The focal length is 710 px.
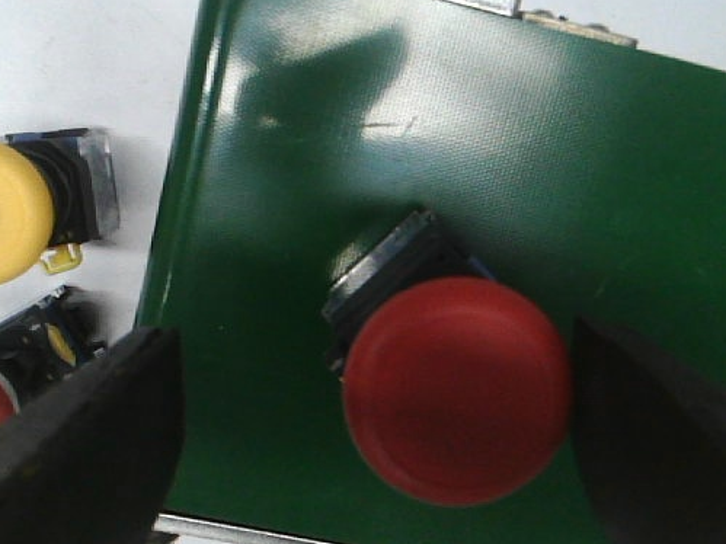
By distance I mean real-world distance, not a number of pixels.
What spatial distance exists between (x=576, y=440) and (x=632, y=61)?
0.106 metres

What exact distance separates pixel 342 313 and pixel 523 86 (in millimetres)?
74

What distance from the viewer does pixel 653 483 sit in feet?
0.306

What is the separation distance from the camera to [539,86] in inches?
7.06

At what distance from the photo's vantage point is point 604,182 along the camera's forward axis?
0.186 m

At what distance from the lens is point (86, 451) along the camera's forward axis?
0.085m

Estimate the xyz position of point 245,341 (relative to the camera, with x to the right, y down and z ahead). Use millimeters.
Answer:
(-31, 18, 193)

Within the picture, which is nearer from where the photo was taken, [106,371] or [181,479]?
[106,371]

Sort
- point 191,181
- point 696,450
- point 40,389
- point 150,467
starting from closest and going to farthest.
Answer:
point 696,450, point 150,467, point 191,181, point 40,389

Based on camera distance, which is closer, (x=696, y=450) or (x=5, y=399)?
(x=696, y=450)

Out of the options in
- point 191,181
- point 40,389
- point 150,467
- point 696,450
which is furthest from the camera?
point 40,389

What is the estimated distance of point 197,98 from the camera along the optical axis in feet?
0.593

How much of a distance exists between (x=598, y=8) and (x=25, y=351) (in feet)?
0.716

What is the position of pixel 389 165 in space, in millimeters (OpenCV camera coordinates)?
(7, -28, 183)

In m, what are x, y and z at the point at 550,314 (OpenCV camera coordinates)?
(0.051, 0.011, 0.194)

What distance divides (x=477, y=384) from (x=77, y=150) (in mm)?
164

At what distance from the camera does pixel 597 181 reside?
18.6 centimetres

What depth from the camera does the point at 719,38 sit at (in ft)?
0.807

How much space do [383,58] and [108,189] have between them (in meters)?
0.116

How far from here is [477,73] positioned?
0.178 m

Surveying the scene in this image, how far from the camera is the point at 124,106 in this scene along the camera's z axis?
24.7 cm

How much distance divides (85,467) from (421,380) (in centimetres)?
5.0
